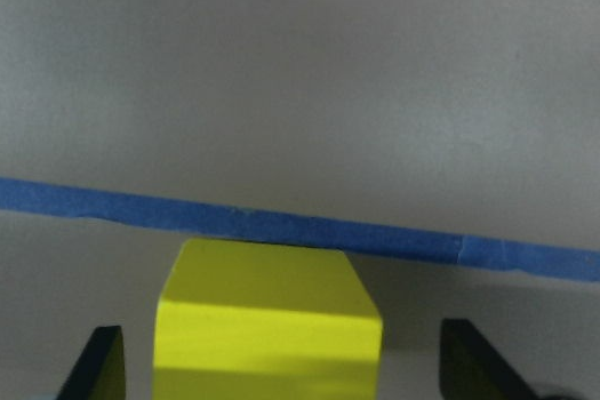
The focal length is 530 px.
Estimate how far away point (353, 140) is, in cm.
17.1
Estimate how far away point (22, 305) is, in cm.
17.6
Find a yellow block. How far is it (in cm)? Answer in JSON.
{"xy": [268, 333], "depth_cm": 12.2}
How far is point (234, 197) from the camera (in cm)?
17.3
